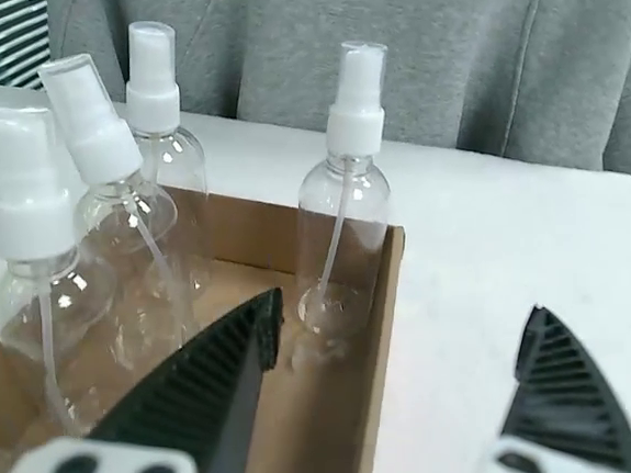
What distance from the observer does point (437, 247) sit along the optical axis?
32.9 centimetres

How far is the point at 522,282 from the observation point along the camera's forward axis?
310 mm

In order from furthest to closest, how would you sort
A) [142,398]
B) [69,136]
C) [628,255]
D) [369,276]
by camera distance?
[628,255]
[369,276]
[69,136]
[142,398]

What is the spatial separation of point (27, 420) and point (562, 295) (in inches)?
11.55

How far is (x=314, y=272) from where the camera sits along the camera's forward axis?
24.3cm

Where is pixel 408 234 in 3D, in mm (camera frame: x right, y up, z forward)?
(64, 2, 336)

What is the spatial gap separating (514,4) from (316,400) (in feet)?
0.941

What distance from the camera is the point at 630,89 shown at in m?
0.361

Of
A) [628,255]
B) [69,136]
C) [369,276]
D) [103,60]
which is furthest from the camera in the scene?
[103,60]

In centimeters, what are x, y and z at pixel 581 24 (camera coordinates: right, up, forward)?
(18.1, 14.5, 33.7)

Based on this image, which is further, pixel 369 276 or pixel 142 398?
pixel 369 276

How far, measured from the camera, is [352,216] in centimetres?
21.6

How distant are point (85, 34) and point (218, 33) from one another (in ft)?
0.403

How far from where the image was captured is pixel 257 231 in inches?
10.91

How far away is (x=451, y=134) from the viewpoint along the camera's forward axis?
398mm

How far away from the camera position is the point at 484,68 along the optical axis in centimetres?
36.7

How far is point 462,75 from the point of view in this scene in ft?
1.194

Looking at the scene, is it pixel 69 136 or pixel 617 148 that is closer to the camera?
pixel 69 136

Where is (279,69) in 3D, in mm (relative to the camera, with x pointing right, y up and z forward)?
(-29, 132, 392)

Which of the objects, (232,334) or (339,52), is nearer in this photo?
(232,334)

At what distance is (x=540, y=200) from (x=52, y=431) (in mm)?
346

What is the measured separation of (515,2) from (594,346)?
227 mm

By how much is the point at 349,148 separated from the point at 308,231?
0.153ft
